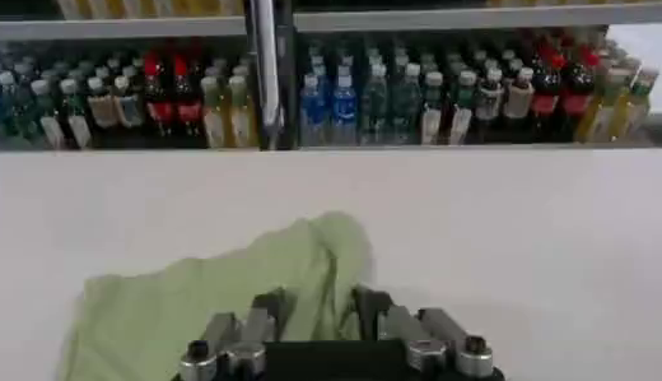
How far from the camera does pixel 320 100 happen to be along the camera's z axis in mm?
1071

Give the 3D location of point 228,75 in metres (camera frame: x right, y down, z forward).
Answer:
(-0.266, -0.295, 1.098)

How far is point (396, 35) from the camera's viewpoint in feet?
3.947

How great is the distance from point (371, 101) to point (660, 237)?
2.801 feet

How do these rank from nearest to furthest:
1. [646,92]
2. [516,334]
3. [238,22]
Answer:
1. [516,334]
2. [238,22]
3. [646,92]

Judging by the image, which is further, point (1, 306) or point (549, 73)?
point (549, 73)

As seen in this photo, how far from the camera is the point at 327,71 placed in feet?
3.710

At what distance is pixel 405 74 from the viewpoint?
1043 millimetres

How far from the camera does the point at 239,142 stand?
1.126m

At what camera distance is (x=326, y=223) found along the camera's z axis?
277mm

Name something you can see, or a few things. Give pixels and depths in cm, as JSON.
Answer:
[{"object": "bunched sleeve", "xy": [283, 273], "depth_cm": 24.3}]

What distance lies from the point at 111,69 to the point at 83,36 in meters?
0.147

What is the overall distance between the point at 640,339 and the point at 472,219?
0.109 m

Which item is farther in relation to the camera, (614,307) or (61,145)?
(61,145)

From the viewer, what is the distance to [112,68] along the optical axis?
1107 mm

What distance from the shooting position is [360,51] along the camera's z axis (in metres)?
1.170

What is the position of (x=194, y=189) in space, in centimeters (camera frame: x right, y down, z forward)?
(-10.1, -0.1, 30.6)

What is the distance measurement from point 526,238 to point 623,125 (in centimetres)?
106.9
